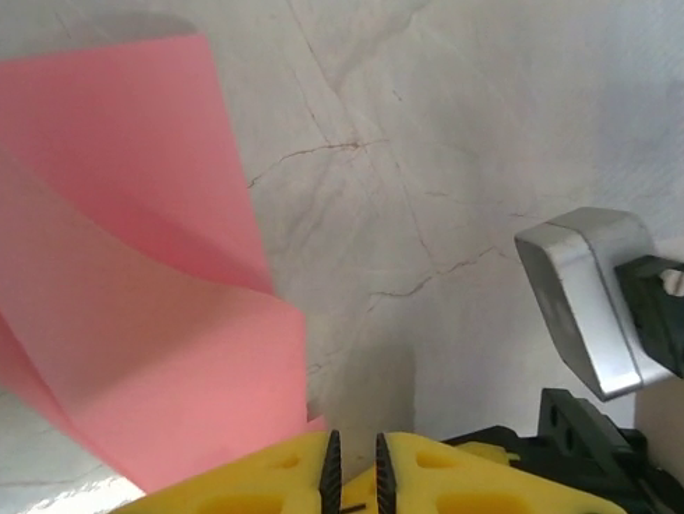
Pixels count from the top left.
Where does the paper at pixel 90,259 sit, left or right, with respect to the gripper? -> Left.
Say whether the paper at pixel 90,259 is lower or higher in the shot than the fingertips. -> Higher.
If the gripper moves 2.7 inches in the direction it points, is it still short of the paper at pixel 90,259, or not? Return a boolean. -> False
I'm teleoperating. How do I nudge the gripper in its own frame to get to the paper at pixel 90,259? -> Left 2.1 inches; up 0.9 inches; forward 1.1 inches.
